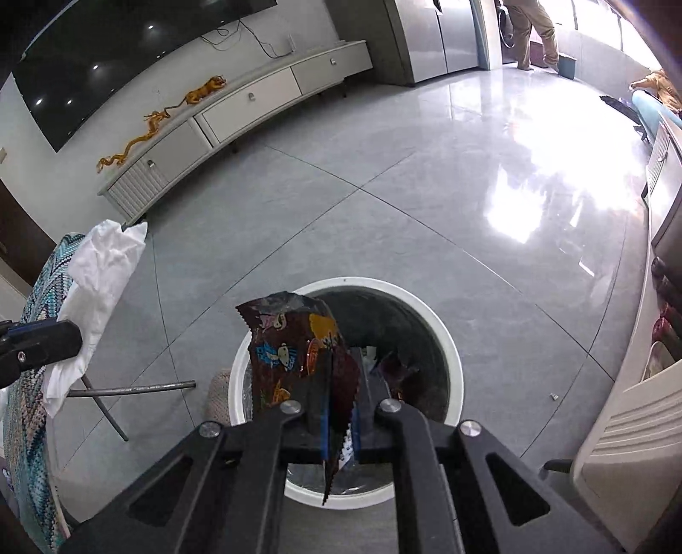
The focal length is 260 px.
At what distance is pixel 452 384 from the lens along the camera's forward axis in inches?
8.04

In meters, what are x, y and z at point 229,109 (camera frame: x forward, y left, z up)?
(1.061, 0.571, 0.934)

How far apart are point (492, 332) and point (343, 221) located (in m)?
0.491

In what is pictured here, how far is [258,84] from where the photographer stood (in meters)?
1.050

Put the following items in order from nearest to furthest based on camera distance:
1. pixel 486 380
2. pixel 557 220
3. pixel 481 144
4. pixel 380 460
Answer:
pixel 380 460 < pixel 486 380 < pixel 557 220 < pixel 481 144

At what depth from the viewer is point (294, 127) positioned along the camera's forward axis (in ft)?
4.205

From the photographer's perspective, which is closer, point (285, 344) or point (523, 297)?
point (285, 344)

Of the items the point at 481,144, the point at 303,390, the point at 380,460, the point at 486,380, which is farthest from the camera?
the point at 481,144

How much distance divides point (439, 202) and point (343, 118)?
0.853 m

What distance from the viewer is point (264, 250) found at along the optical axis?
0.768 m

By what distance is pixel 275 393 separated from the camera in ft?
0.469

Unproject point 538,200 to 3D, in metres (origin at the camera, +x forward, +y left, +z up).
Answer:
(0.582, -0.601, 0.259)

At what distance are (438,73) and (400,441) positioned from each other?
1.995 m

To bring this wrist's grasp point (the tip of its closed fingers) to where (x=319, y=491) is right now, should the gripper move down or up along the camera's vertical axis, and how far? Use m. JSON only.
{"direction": "down", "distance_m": 0.159}

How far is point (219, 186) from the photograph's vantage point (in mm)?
1131

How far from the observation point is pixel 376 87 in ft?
4.548

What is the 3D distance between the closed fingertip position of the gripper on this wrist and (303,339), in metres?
0.023

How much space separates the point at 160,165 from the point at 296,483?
1438mm

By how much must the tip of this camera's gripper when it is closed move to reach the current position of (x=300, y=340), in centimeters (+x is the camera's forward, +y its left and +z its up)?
(0.9, 2.1, 0.8)

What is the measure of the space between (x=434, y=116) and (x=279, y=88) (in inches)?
33.57

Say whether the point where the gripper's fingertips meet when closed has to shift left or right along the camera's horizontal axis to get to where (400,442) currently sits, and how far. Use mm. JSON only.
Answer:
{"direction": "right", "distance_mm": 17}

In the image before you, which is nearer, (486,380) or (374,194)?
(486,380)

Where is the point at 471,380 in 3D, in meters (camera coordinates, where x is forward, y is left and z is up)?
(0.423, -0.251, -0.175)

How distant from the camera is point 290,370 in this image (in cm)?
14.3

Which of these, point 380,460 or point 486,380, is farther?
point 486,380

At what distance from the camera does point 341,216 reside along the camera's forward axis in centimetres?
74.9

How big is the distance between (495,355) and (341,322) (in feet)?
1.071
